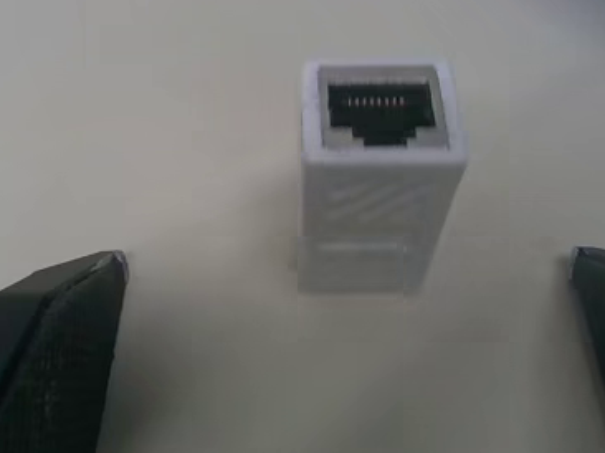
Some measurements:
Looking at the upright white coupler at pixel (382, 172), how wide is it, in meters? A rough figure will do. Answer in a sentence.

The upright white coupler at pixel (382, 172) is approximately 0.02m in width.

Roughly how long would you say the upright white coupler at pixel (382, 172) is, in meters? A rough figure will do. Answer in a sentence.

Measured end to end, the upright white coupler at pixel (382, 172) is approximately 0.04m.

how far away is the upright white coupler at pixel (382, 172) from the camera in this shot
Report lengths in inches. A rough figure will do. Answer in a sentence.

The camera sees the upright white coupler at pixel (382, 172) at a depth of 3in.

